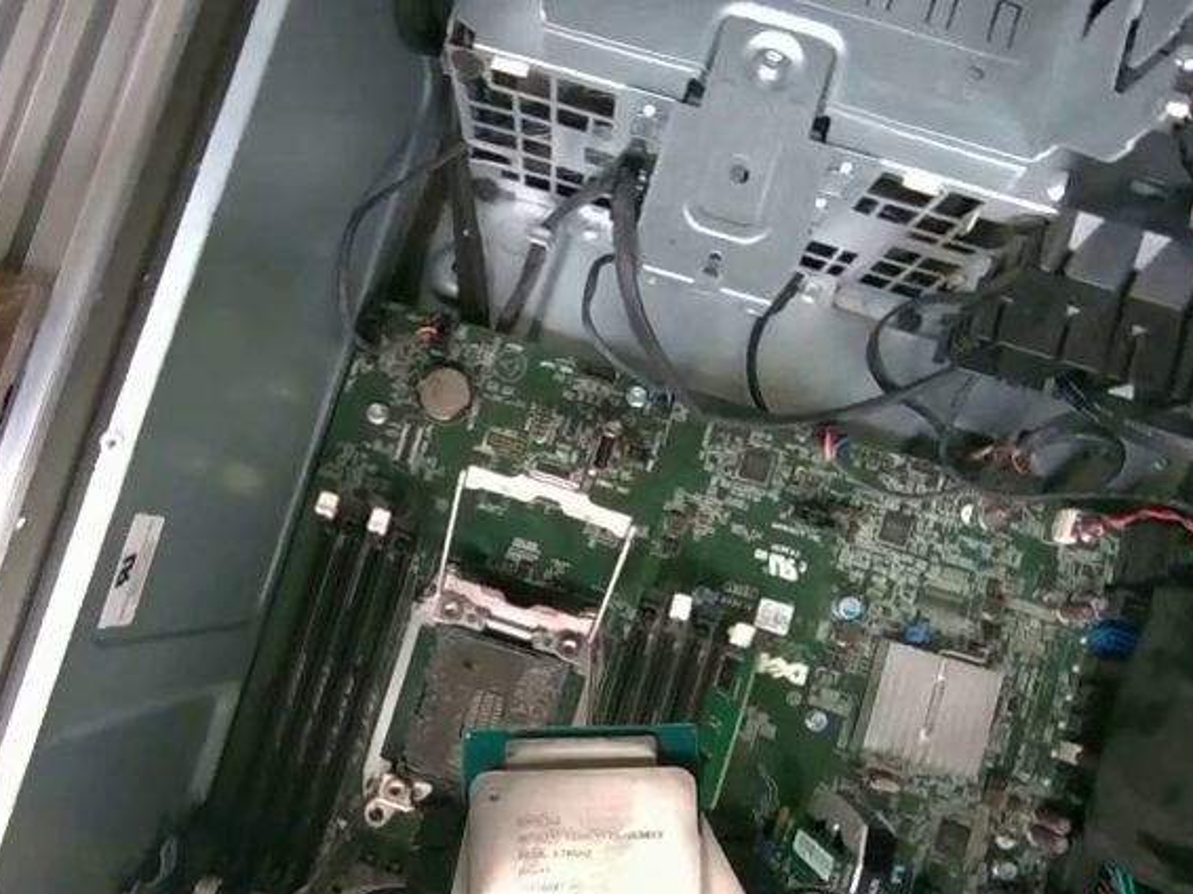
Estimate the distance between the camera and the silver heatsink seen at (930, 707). Close to 12.0 inches.
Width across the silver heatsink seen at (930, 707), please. It's about 1.8 inches across.
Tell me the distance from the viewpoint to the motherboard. The depth is 12.7 inches.
